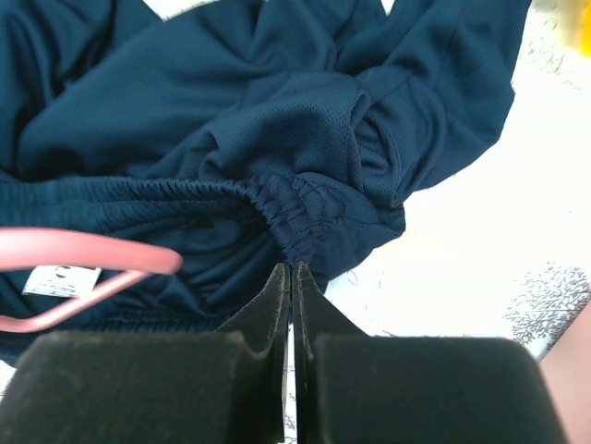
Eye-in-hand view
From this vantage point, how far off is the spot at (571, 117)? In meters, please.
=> 0.215 meters
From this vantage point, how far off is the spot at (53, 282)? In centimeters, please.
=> 20.3 centimeters
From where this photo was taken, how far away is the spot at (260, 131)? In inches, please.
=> 7.3 inches
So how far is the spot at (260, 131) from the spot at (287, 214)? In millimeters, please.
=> 45 millimeters
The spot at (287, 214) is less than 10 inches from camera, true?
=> yes
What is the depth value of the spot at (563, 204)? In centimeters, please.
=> 21.8 centimeters
